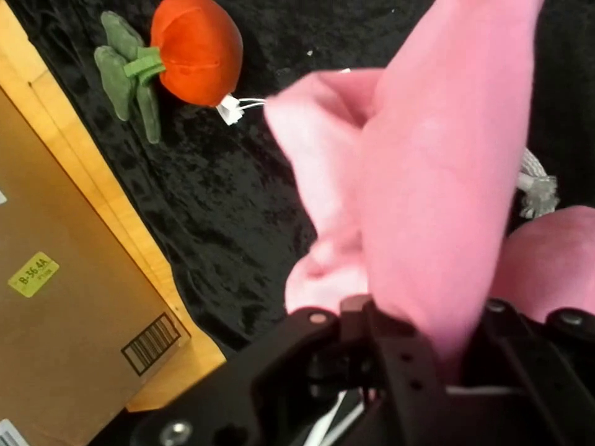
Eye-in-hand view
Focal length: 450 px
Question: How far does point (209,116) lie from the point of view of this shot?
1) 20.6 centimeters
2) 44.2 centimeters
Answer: 2

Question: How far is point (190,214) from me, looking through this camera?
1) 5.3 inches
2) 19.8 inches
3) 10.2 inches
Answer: 2

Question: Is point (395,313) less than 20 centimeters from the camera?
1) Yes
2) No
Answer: 1

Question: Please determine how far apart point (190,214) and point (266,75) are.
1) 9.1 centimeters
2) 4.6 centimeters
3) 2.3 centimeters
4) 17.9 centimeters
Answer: 4

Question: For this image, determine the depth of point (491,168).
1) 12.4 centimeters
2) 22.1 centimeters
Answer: 1

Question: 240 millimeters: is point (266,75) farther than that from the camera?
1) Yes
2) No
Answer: 1

